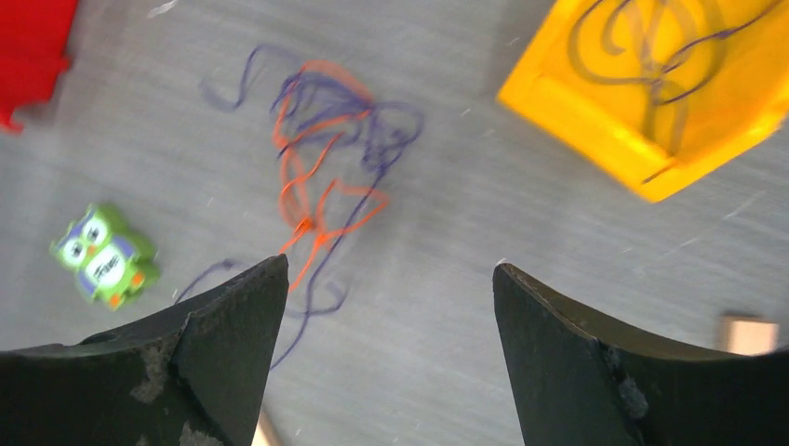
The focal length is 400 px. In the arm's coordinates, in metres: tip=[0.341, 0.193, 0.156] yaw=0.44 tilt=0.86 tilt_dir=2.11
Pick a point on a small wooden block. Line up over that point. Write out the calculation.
Small wooden block: at (749, 338)
Spot straight below the gripper: (413, 242)
Gap right in the picture ≈ 0.222 m
Gap up in the picture ≈ -0.060 m
Picture right, in the arm's axes = (cos(yaw), sin(yaw)) = (cos(0.44), sin(0.44)) = (0.905, 0.426)
Picture up, in the arm's axes = (-sin(yaw), cos(yaw)) = (-0.426, 0.905)
Move = gap right × picture right + gap up × picture up = 0.222 × (0.905, 0.426) + (-0.060) × (-0.426, 0.905) = (0.226, 0.040) m
Target = tip + move = (0.341, 0.193) + (0.226, 0.040) = (0.567, 0.233) m
Distance to move = √(0.226² + 0.040²) = 0.230 m
Lined up already (within 0.02 m)? 0.230 ≥ 0.02, so no
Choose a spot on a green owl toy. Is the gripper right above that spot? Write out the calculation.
Green owl toy: at (102, 251)
Spot straight below the gripper: (413, 242)
Gap right in the picture ≈ -0.228 m
Gap up in the picture ≈ -0.009 m
Picture right, in the arm's axes = (cos(yaw), sin(yaw)) = (cos(0.44), sin(0.44)) = (0.905, 0.426)
Picture up, in the arm's axes = (-sin(yaw), cos(yaw)) = (-0.426, 0.905)
Move = gap right × picture right + gap up × picture up = -0.228 × (0.905, 0.426) + (-0.009) × (-0.426, 0.905) = (-0.203, -0.105) m
Target = tip + move = (0.341, 0.193) + (-0.203, -0.105) = (0.138, 0.088) m
Distance to move = √((-0.203)² + (-0.105)²) = 0.229 m
Lined up (within 0.02 m)? 0.229 ≥ 0.02, so no
